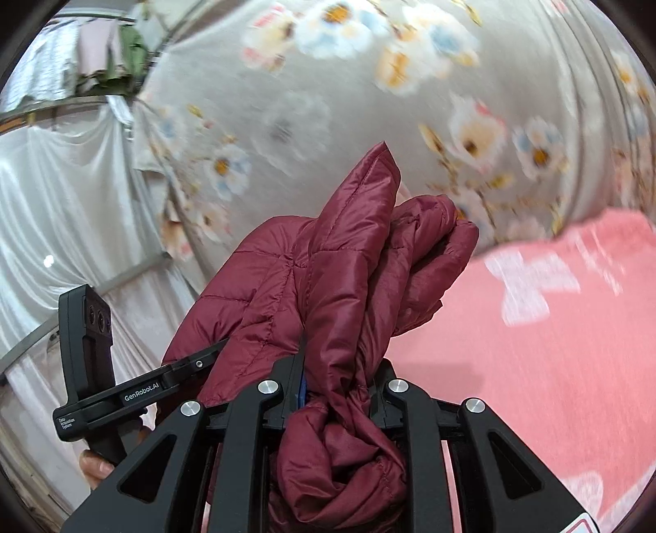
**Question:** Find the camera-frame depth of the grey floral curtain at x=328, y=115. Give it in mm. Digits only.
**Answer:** 511

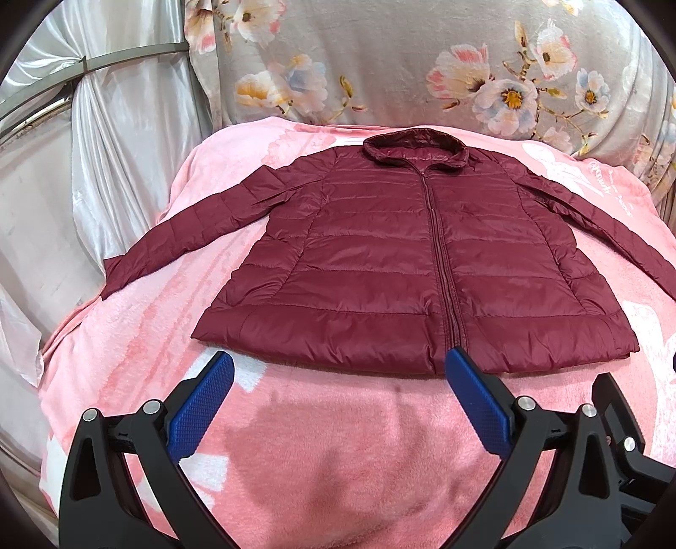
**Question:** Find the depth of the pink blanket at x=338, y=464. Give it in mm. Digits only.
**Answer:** 165

